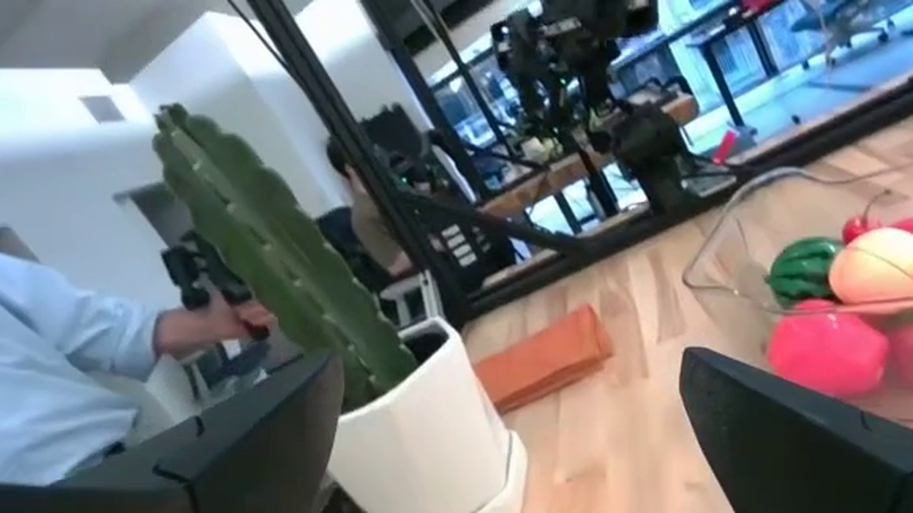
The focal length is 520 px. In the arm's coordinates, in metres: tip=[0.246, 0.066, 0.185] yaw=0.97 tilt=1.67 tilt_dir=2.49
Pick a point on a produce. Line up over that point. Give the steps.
Produce: pixel (825, 346)
Spot straight below the gripper: below the picture
Gap right in the picture: about 0.129 m
Gap up in the picture: about 0.171 m
Picture right, in the arm's axes = (cos(yaw), sin(yaw)) = (cos(0.97), sin(0.97)) = (0.565, 0.825)
Picture up, in the arm's axes = (-sin(yaw), cos(yaw)) = (-0.825, 0.565)
Move = gap right * picture right + gap up * picture up = 0.129 * (0.565, 0.825) + 0.171 * (-0.825, 0.565) = (-0.068, 0.203) m
New position = tip + move = (0.246, 0.066) + (-0.068, 0.203) = (0.178, 0.269) m
Length of the move = sqrt((-0.068)^2 + 0.203^2) = 0.214 m
Lined up already (within 0.02 m)? 0.214 >= 0.02, so no
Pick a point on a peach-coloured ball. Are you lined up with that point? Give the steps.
Peach-coloured ball: pixel (885, 269)
Spot straight below the gripper: below the picture
Gap right in the picture: about 0.181 m
Gap up in the picture: about 0.183 m
Picture right, in the arm's axes = (cos(yaw), sin(yaw)) = (cos(0.97), sin(0.97)) = (0.565, 0.825)
Picture up, in the arm's axes = (-sin(yaw), cos(yaw)) = (-0.825, 0.565)
Move = gap right * picture right + gap up * picture up = 0.181 * (0.565, 0.825) + 0.183 * (-0.825, 0.565) = (-0.049, 0.253) m
New position = tip + move = (0.246, 0.066) + (-0.049, 0.253) = (0.197, 0.319) m
Length of the move = sqrt((-0.049)^2 + 0.253^2) = 0.258 m
Lined up (within 0.02 m)? 0.258 >= 0.02, so no
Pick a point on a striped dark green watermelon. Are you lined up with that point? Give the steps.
Striped dark green watermelon: pixel (801, 267)
Spot straight below the gripper: below the picture
Gap right in the picture: about 0.170 m
Gap up in the picture: about 0.251 m
Picture right, in the arm's axes = (cos(yaw), sin(yaw)) = (cos(0.97), sin(0.97)) = (0.565, 0.825)
Picture up, in the arm's axes = (-sin(yaw), cos(yaw)) = (-0.825, 0.565)
Move = gap right * picture right + gap up * picture up = 0.170 * (0.565, 0.825) + 0.251 * (-0.825, 0.565) = (-0.111, 0.282) m
New position = tip + move = (0.246, 0.066) + (-0.111, 0.282) = (0.135, 0.348) m
Length of the move = sqrt((-0.111)^2 + 0.282^2) = 0.303 m
Lined up (within 0.02 m)? 0.303 >= 0.02, so no
